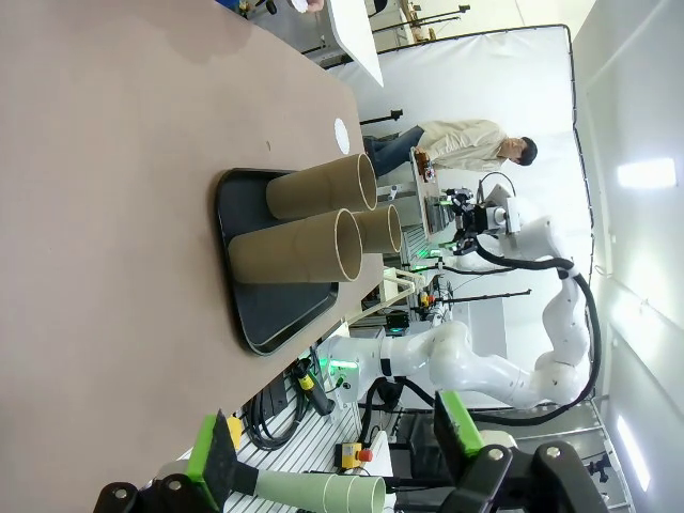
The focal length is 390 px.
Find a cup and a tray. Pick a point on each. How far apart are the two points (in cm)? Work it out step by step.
Cup: pixel (340, 184), depth: about 51.7 cm
Tray: pixel (271, 312), depth: about 57.1 cm
Gap across the image: about 20.6 cm
Depth gap = 57.1 - 51.7 = 5.4 cm
Distance = sqrt(gap across the image^2 + depth gap^2) = sqrt(20.6^2 + 5.4^2) = 21.3 cm
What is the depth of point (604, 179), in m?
2.831
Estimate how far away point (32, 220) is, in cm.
23.1
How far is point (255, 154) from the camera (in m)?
0.568
